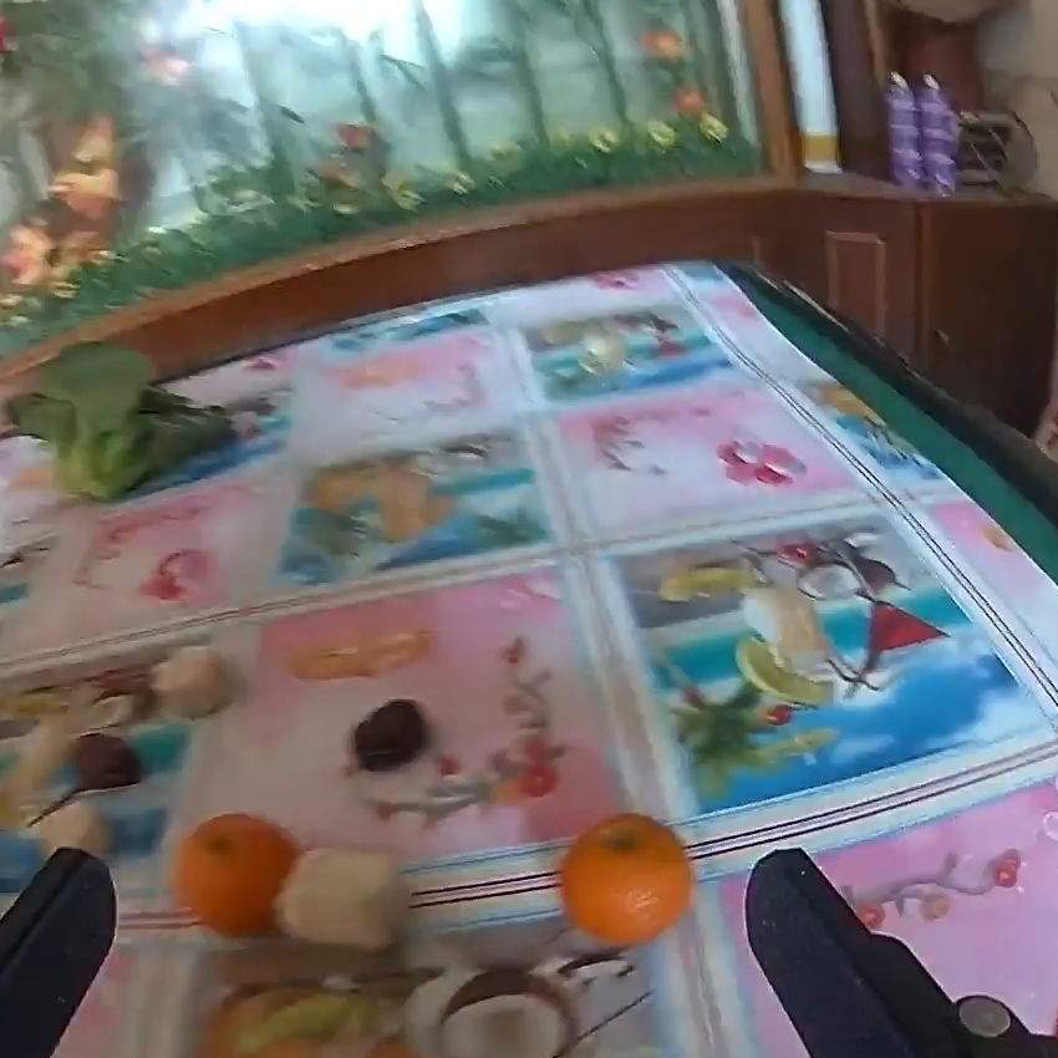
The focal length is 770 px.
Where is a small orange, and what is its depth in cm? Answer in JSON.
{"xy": [627, 878], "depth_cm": 16.2}
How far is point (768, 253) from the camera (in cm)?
117.3
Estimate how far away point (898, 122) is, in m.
0.95
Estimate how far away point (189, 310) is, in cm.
117.8
